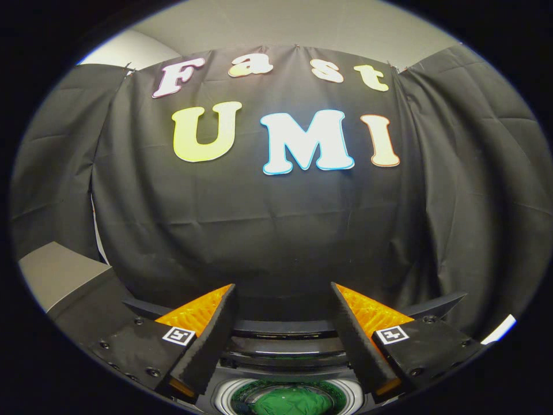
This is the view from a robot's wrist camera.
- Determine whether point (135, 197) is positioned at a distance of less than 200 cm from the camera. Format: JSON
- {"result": true}
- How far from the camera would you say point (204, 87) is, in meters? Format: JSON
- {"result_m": 0.71}
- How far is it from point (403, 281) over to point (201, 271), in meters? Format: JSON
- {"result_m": 1.00}
